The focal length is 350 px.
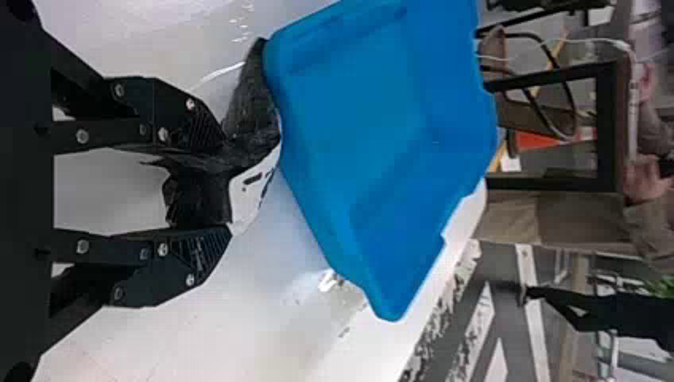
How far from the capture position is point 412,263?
1.041 feet

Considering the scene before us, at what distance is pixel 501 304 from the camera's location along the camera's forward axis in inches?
126.25

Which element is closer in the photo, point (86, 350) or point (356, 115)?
point (86, 350)

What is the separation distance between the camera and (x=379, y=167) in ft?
1.233

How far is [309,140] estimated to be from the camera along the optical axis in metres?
0.211

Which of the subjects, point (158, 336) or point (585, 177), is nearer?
point (158, 336)

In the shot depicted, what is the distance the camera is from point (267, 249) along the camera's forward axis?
272mm

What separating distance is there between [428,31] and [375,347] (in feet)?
1.185

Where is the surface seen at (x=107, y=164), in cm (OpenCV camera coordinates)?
(-12.5, -1.3, 18.2)

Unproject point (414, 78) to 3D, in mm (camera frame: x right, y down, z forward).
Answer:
(88, -135, 419)

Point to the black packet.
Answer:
[258,112]

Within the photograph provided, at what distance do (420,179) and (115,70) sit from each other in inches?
12.30

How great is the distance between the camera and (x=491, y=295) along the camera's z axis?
3.016 metres

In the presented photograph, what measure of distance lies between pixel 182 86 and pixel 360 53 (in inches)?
7.53

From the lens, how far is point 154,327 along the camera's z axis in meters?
0.207

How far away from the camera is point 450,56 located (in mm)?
390

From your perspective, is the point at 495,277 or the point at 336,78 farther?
the point at 495,277

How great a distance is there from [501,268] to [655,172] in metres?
2.595
